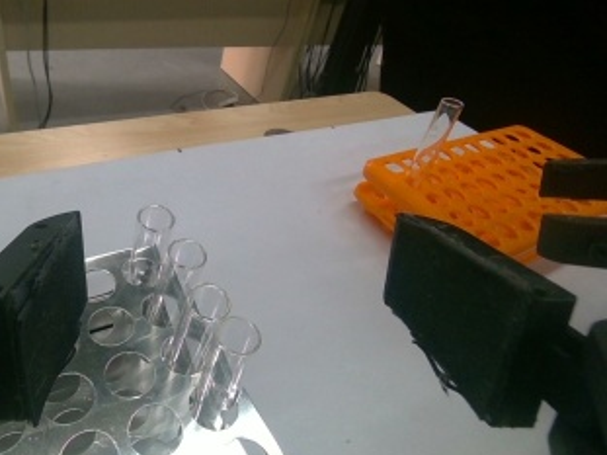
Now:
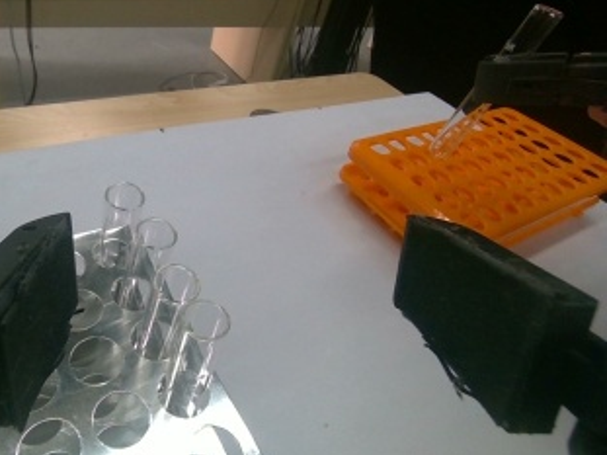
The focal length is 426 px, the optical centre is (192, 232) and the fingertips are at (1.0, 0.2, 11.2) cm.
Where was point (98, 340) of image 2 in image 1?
[129, 355]
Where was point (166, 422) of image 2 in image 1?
[197, 434]
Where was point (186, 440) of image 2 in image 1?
[216, 451]
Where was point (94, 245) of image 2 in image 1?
[123, 263]
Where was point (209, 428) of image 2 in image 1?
[237, 441]
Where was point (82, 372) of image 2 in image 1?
[115, 385]
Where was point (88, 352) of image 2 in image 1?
[118, 366]
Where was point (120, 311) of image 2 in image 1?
[149, 327]
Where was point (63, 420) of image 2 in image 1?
[100, 432]
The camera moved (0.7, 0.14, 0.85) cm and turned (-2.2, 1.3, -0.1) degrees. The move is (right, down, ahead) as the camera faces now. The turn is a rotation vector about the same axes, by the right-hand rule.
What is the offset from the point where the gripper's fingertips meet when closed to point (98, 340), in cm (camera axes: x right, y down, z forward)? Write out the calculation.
In image 1: (129, 355)
Lens distortion: small
Without the rotation = (129, 355) rotated by (2.2, -1.3, 0.1) degrees = (120, 338)
Disparity in x = 120 − 98 = 22 px
Pixels from centre = 120 − 192 = -72 px
Depth = (focal length × move right − pixels from centre × move ahead) ÷ disparity = (426 × 0.7 − (-72) × 0.85) ÷ 22 = (298.2 − (-61.2)) ÷ 22 = 359.4 ÷ 22 = 16.3 cm
Right of the camera = (x − centre x) × depth ÷ focal length = (98 − 192) × 16.3 ÷ 426 = -3.6 cm
Down from the camera = (y − centre y) × depth ÷ focal length = (340 − 232) × 16.3 ÷ 426 = 4.1 cm
Offset = (right, down, depth) − fingertips = (-3.6, 4.1, 16.3) − (1.0, 0.2, 11.2) = (-4.6, 3.9, 5.1) cm
Between the fingers? no
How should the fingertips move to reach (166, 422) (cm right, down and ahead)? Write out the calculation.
In image 1: (197, 434)
Lens distortion: small
Without the rotation = (197, 434) rotated by (2.2, -1.3, 0.1) degrees = (187, 414)
Disparity in x = 187 − 166 = 21 px
Pixels from centre = 187 − 192 = -5 px
Depth = (focal length × move right − pixels from centre × move ahead) ÷ disparity = (426 × 0.7 − (-5) × 0.85) ÷ 21 = (298.2 − (-4.25)) ÷ 21 = 302.45 ÷ 21 = 14.4 cm
Right of the camera = (x − centre x) × depth ÷ focal length = (166 − 192) × 14.4 ÷ 426 = -0.9 cm
Down from the camera = (y − centre y) × depth ÷ focal length = (422 − 232) × 14.4 ÷ 426 = 6.4 cm
Offset = (right, down, depth) − fingertips = (-0.9, 6.4, 14.4) − (1.0, 0.2, 11.2) = (-1.9, 6.2, 3.2) cm
Between the fingers? no
